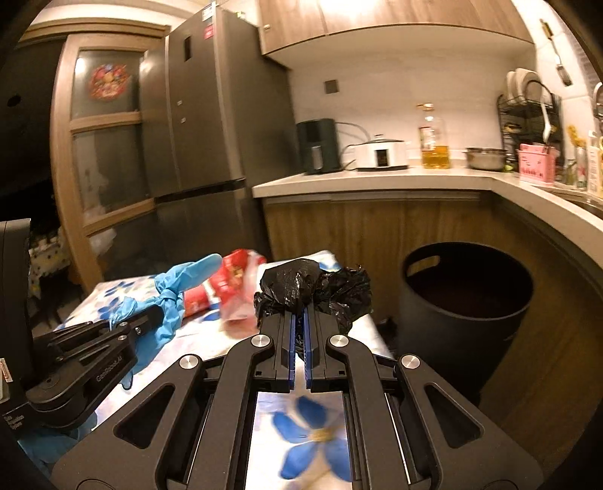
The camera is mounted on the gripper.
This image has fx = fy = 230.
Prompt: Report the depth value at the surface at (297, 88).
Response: 127.2 centimeters.

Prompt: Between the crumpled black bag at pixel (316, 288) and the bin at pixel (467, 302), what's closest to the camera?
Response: The crumpled black bag.

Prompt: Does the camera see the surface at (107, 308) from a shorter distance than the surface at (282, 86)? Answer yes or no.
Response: Yes.

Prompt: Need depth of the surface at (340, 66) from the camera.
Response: 110.9 centimeters.

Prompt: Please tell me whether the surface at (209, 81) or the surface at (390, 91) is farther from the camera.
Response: The surface at (390, 91).

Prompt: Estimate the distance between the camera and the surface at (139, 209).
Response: 116.4 centimeters.

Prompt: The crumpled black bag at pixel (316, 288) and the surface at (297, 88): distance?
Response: 153.8 centimeters.

